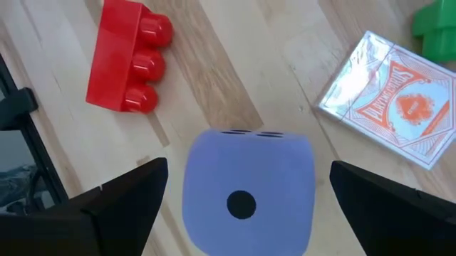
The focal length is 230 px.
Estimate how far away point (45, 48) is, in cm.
25.5
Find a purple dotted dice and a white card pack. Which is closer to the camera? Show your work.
Purple dotted dice: at (246, 189), depth ≈ 13.2 cm
White card pack: at (389, 99), depth ≈ 16.7 cm
Depths: 13.2 < 16.7
Closer: purple dotted dice
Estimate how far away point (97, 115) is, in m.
0.245
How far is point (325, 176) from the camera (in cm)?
19.8
